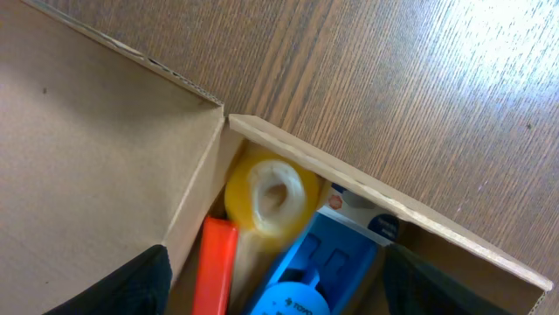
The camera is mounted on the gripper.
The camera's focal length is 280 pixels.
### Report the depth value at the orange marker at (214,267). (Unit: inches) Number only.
6.9

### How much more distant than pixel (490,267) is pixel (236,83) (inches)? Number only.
2.5

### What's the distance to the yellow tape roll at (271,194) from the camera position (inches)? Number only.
7.5

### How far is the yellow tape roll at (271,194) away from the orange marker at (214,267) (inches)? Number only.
2.3

